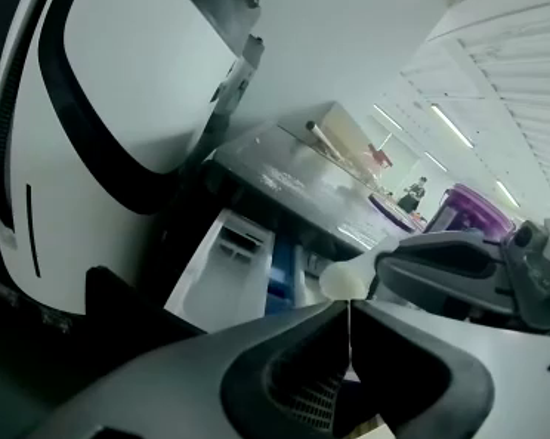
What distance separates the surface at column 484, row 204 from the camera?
The camera is separated from the surface at column 484, row 204 by 11.6 inches.
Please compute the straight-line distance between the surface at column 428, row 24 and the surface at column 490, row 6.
As the crow flies, the surface at column 428, row 24 to the surface at column 490, row 6 is 19.2 inches.
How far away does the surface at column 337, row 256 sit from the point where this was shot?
In this image, the depth of the surface at column 337, row 256 is roughly 9.8 inches.
